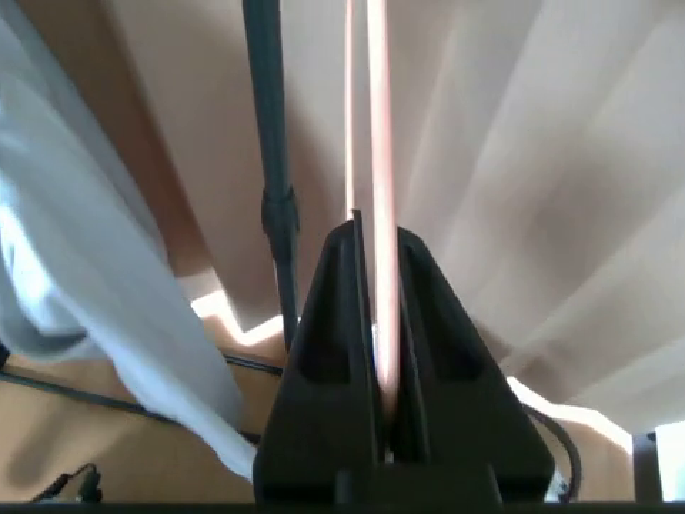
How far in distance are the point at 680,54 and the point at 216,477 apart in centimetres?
108.3

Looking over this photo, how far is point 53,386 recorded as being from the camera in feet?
3.573

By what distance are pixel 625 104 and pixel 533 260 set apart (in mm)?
302

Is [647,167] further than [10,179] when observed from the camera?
Yes

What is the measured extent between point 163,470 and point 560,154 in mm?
1010

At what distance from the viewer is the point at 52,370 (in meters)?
1.109

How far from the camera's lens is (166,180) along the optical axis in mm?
687

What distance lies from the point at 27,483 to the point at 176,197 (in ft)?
2.548

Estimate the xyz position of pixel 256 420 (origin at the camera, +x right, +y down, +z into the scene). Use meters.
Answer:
(-0.201, 0.384, 1.080)

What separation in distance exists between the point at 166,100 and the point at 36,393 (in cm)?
92.5

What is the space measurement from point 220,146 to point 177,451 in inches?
30.36

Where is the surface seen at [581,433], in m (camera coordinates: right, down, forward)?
(0.575, 0.425, 1.110)

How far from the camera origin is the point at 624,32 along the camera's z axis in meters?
0.408

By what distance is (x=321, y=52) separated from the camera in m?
0.473

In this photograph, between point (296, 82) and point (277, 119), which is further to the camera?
point (296, 82)

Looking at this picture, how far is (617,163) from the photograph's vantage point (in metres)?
0.540

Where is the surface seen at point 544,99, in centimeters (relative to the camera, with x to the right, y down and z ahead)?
(20.9, -16.3, 48.1)

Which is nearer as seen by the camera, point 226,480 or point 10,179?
point 10,179

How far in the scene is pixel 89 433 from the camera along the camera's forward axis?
1054 millimetres

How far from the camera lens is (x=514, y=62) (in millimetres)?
448

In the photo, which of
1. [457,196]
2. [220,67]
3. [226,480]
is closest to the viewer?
[220,67]

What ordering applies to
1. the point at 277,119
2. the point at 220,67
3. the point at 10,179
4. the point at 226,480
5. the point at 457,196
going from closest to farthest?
the point at 10,179, the point at 277,119, the point at 220,67, the point at 457,196, the point at 226,480

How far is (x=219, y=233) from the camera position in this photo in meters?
0.778
